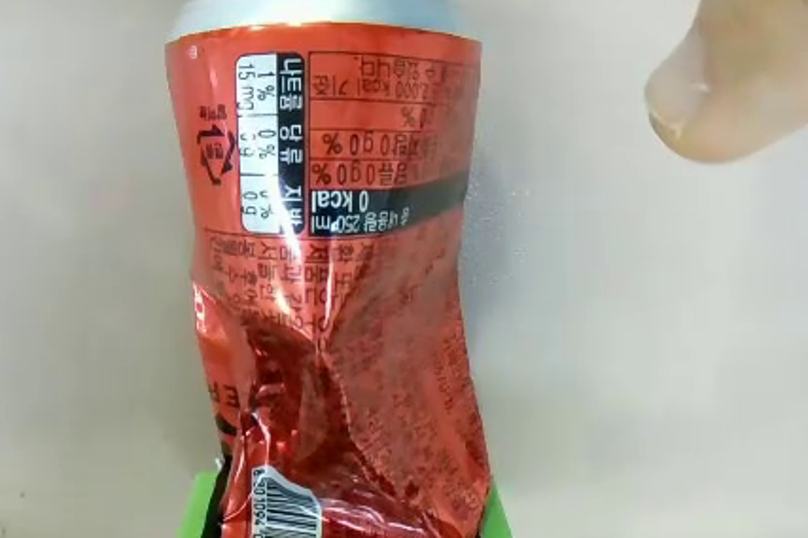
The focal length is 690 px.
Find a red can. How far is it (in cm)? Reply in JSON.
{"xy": [324, 99], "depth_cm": 8.8}
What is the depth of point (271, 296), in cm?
9.7
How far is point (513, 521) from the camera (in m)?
0.169
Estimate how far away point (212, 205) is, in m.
0.097
